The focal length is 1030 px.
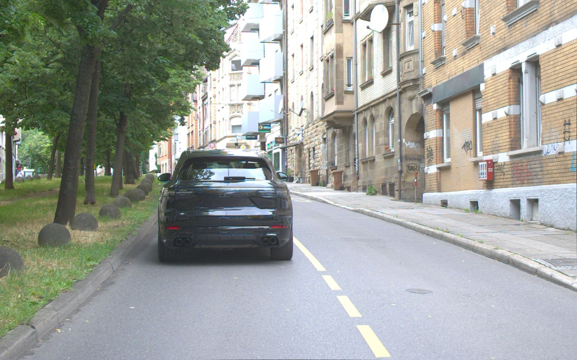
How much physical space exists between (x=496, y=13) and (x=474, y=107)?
3462 mm

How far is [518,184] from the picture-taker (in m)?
24.2

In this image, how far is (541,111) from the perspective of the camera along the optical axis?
22.9 metres

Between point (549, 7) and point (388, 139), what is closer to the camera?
point (549, 7)

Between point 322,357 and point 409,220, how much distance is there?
16642 mm

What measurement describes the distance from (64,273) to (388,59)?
28876 millimetres

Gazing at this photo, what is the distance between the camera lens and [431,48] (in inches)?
1304

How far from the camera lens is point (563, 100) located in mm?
21093

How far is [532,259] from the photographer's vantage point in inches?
596

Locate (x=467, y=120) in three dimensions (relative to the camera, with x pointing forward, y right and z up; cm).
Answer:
(2926, 514, 158)

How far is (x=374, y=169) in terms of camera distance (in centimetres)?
4298

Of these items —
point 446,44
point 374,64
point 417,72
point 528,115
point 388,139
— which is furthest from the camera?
point 374,64

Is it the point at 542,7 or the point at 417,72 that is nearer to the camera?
the point at 542,7

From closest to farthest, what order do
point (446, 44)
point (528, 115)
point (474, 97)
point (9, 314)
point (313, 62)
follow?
point (9, 314), point (528, 115), point (474, 97), point (446, 44), point (313, 62)

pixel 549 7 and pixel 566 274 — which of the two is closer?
pixel 566 274

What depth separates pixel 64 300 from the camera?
10.3m

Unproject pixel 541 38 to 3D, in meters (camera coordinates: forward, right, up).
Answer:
(22.38, 5.54, 2.98)

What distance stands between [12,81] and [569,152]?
14.4m

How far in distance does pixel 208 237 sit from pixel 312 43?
49582 mm

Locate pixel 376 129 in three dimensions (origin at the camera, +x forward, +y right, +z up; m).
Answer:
(43.68, 3.81, 1.98)

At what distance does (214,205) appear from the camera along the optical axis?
13715 millimetres

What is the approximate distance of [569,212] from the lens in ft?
67.5

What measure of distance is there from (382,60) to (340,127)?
1062cm
